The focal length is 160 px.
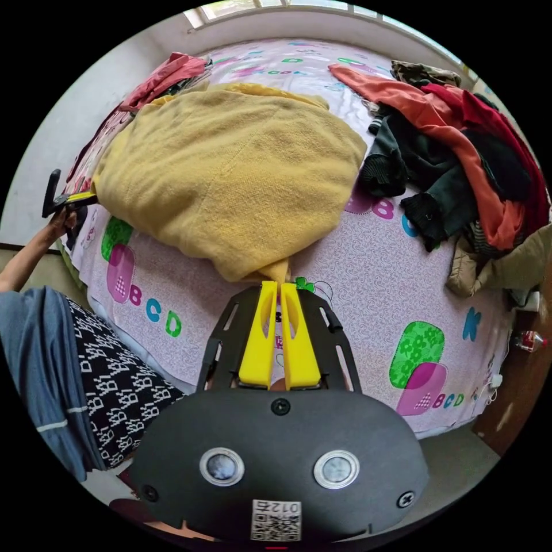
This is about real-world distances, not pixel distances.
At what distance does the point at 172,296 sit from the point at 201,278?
8.8 centimetres

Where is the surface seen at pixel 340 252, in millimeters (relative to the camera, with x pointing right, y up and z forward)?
(117, 54, 284)

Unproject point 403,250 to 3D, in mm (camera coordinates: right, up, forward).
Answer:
(262, 63, 270)

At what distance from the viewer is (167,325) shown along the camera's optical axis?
30.5 cm

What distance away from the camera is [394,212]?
27.1 cm

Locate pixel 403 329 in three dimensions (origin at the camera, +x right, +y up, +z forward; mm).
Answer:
(263, -101, 265)

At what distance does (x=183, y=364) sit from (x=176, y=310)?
0.401ft

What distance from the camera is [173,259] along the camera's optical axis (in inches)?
12.27

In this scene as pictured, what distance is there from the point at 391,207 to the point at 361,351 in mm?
306

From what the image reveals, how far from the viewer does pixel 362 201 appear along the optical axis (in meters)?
0.280

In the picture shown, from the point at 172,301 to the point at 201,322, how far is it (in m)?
0.086

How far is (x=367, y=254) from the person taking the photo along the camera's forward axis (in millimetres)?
277

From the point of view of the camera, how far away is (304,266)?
0.288 m

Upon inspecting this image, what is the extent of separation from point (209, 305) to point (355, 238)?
0.309 m

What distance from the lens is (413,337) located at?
26.1 cm

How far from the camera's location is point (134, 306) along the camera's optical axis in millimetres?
321

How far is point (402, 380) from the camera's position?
0.256 m

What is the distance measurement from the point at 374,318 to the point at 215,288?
0.313 metres
